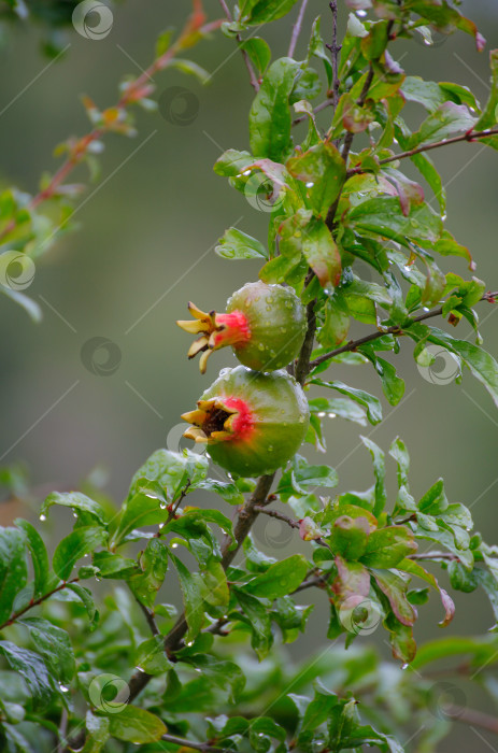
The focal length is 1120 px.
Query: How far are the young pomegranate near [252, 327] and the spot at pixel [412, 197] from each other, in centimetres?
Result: 8 cm
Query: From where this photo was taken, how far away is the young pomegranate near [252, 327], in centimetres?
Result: 44 cm
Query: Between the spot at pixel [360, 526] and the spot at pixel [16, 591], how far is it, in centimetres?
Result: 16 cm
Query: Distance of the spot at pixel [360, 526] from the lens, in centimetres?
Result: 44 cm
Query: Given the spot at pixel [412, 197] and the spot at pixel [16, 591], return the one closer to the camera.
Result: the spot at pixel [412, 197]
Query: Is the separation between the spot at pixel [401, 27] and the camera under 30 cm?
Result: no
